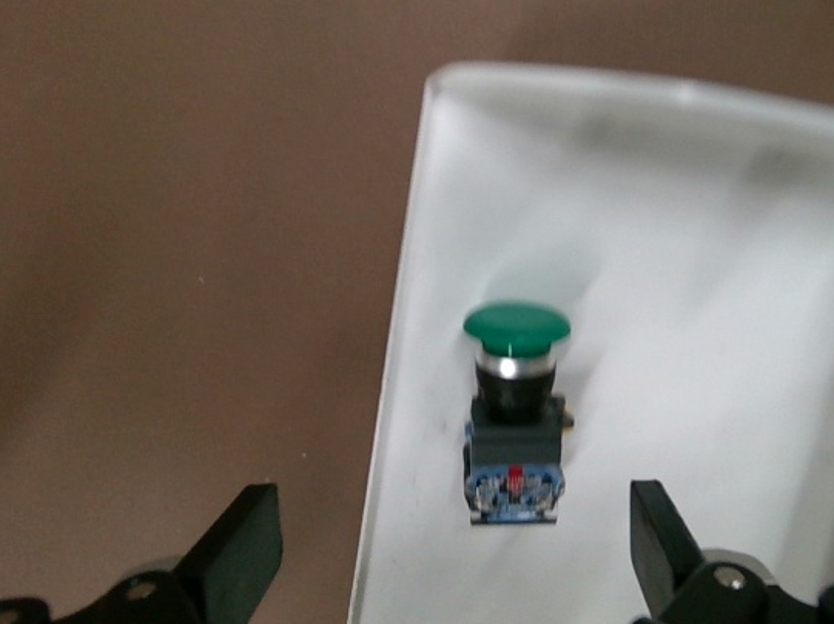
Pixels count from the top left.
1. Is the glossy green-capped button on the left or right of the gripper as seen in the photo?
right
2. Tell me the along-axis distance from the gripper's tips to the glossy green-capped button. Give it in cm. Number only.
6.4
